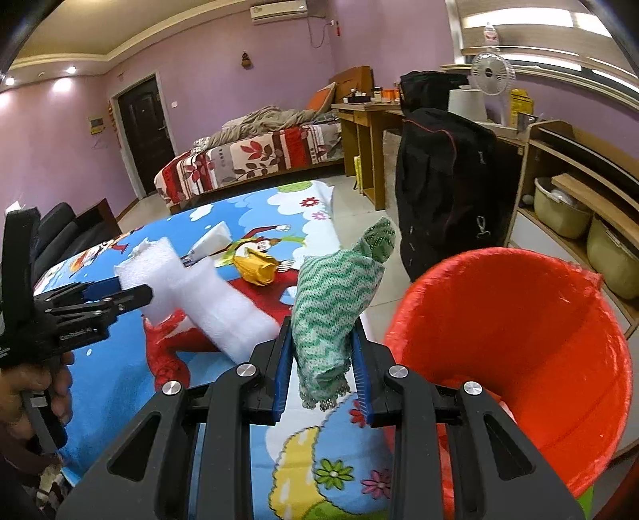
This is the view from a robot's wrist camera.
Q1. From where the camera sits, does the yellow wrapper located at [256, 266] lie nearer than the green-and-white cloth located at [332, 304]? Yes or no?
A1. no

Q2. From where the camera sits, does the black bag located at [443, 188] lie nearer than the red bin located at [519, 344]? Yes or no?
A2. no

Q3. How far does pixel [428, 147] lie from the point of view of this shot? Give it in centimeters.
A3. about 65.3 cm

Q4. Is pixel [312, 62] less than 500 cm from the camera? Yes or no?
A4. yes

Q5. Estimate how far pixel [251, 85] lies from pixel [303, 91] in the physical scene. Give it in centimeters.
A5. about 77.5 cm

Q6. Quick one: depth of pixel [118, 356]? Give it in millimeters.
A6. about 215 mm

